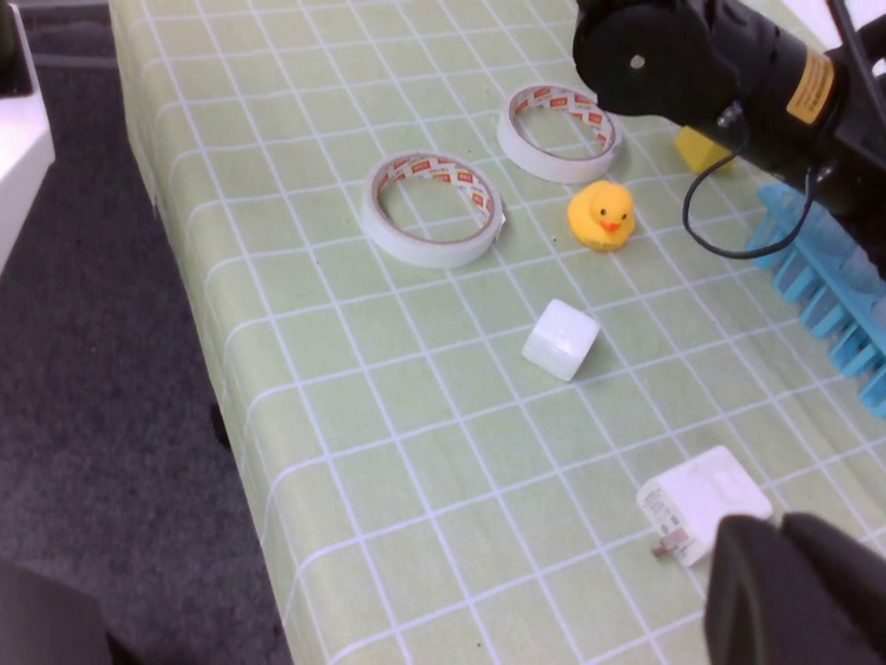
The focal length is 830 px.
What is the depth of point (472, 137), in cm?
62.9
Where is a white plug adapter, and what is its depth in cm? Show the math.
Position in the image: (699, 504)
Edge pixels: (656, 531), (748, 474)
Span in the image = √((748 − 656)² + (531 − 474)²) = 108 px
Real span ≈ 6.1 cm
Depth = focal length × real span ÷ span in the image = 830 × 6.1 ÷ 108 = 46.9 cm
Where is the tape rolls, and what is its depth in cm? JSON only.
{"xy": [431, 208], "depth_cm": 57.9}
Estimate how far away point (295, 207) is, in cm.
55.8
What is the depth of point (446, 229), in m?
0.57
